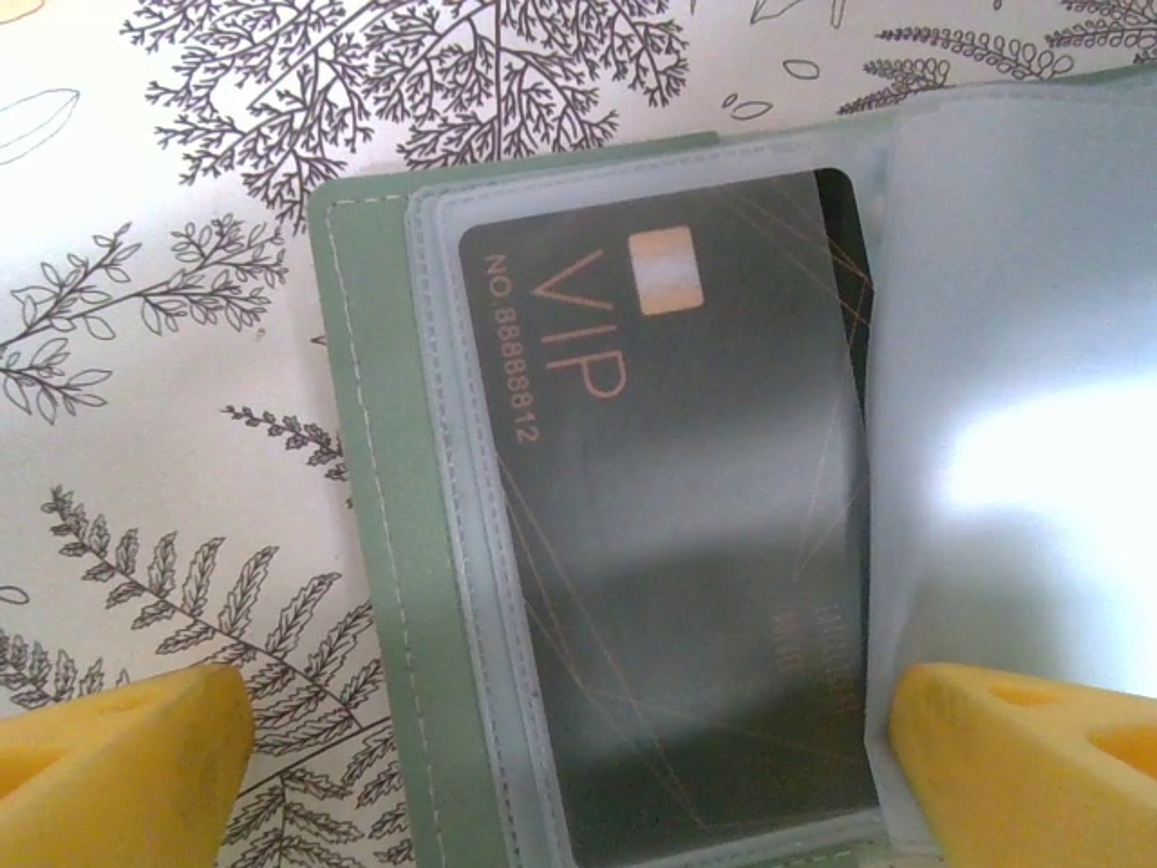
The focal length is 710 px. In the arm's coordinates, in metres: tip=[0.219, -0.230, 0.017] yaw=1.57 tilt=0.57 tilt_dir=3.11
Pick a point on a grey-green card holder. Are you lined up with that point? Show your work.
Grey-green card holder: pixel (371, 452)
Going straight down, the gripper lands at: (598, 692)
Gap right in the image: about -0.030 m
Gap up in the image: about 0.033 m
Image right, in the arm's axes = (cos(yaw), sin(yaw)) = (cos(1.57), sin(1.57)) = (0.001, 1.000)
Image up, in the arm's axes = (-sin(yaw), cos(yaw)) = (-1.000, 0.001)
Move = gap right * image right + gap up * image up = -0.030 * (0.001, 1.000) + 0.033 * (-1.000, 0.001) = (-0.033, -0.030) m
Target = tip + move = (0.219, -0.230) + (-0.033, -0.030) = (0.186, -0.260) m
Length of the move = sqrt((-0.033)^2 + (-0.030)^2) = 0.045 m
Lined up (within 0.02 m)? 0.045 >= 0.02, so no
